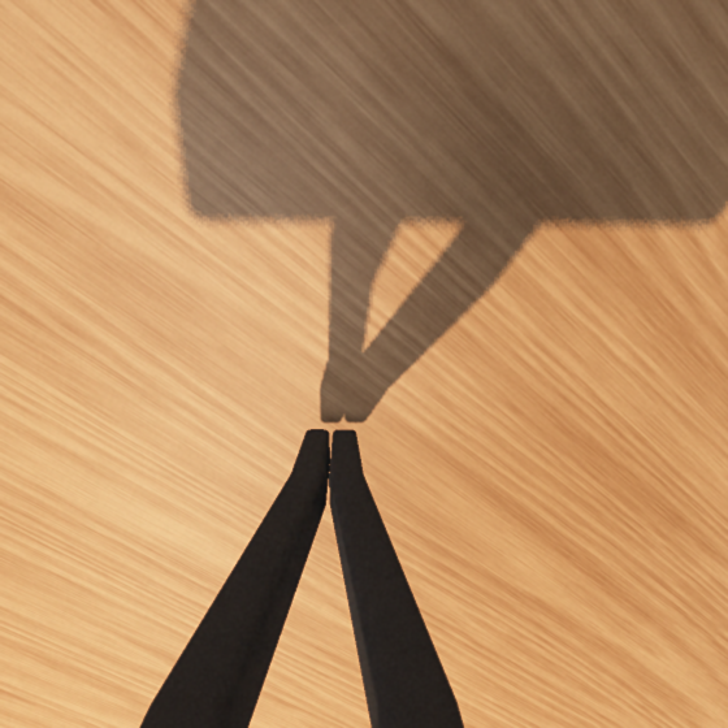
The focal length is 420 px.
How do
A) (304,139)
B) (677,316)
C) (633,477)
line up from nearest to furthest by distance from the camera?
(304,139)
(677,316)
(633,477)

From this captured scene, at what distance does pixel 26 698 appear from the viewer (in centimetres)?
19.8

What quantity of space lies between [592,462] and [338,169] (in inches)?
5.33

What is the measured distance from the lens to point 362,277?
0.13 metres

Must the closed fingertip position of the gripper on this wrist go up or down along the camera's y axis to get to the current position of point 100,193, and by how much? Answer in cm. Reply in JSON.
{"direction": "up", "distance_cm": 7.6}

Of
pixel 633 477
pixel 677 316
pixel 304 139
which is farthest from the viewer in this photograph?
pixel 633 477

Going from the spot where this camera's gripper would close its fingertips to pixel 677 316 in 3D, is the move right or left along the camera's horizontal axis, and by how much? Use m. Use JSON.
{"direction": "right", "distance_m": 0.113}

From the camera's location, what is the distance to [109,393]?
14.2cm

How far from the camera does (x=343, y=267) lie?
0.13 meters

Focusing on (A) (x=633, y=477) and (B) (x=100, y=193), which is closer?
(B) (x=100, y=193)

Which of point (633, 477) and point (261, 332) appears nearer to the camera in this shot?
point (261, 332)

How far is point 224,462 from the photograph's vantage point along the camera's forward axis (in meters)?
0.15

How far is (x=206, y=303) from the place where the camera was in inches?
5.18

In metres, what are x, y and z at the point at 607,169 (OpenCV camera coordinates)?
(0.070, -0.056, 0.120)

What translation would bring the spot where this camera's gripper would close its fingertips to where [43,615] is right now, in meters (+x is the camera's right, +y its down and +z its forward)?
(-0.126, 0.080, 0.043)

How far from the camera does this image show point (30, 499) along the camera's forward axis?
0.16 m

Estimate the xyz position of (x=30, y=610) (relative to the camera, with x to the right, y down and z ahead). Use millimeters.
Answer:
(-141, 104, 178)

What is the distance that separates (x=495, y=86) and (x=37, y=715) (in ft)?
1.06

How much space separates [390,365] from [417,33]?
91 millimetres

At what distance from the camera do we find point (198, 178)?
0.12 m

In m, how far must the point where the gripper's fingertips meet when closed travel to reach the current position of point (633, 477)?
0.12

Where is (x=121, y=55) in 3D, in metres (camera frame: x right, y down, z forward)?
(-0.062, -0.079, 0.107)

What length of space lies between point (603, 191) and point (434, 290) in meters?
0.06

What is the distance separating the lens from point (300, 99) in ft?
0.37

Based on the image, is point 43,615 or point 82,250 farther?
point 43,615

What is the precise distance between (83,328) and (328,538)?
0.12 m

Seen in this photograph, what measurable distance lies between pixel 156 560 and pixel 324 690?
106mm
